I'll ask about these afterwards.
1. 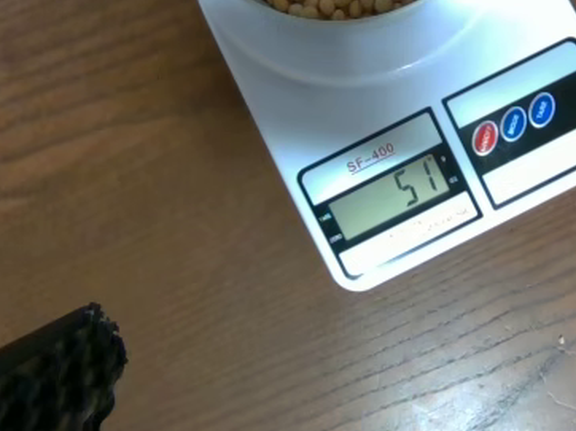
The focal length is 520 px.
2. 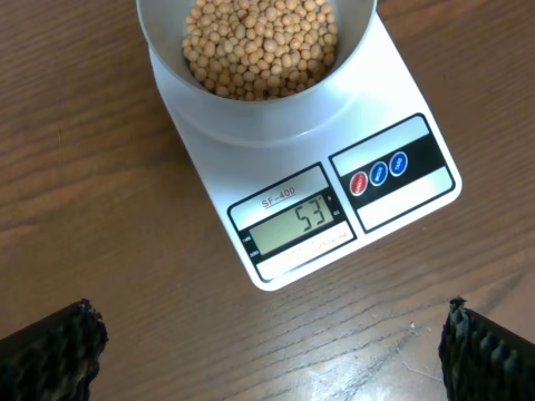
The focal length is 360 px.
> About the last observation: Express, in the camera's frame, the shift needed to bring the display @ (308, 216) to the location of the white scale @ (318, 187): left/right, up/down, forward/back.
right: 6 mm; up: 18 mm; back: 1 mm
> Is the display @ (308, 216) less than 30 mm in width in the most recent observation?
yes
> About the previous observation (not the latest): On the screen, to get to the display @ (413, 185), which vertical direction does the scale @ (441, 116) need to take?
down
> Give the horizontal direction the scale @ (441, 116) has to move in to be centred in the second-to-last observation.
left
